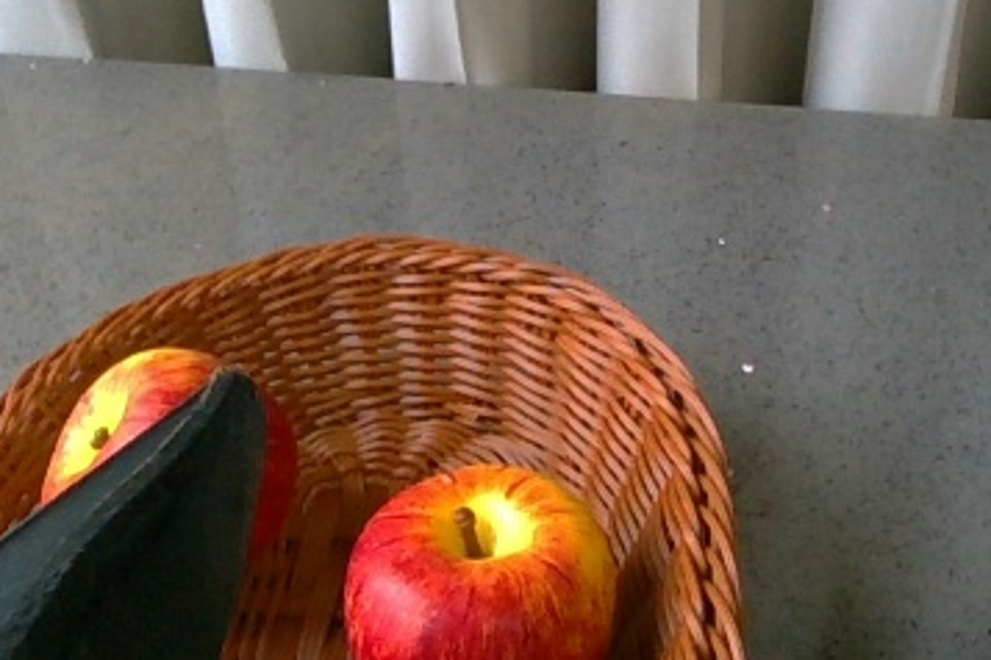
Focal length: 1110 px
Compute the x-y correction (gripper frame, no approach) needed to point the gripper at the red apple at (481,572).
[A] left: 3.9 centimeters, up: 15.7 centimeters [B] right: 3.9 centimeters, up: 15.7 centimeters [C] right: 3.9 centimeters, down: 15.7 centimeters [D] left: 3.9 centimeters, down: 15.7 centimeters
D
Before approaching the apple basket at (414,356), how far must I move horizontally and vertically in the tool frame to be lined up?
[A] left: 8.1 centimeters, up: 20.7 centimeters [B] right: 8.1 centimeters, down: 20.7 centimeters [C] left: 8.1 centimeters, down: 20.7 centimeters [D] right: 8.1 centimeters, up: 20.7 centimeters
C
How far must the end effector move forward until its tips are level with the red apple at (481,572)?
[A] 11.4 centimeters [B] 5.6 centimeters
A
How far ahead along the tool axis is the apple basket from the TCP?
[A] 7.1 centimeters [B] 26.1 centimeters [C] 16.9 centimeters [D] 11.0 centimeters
B
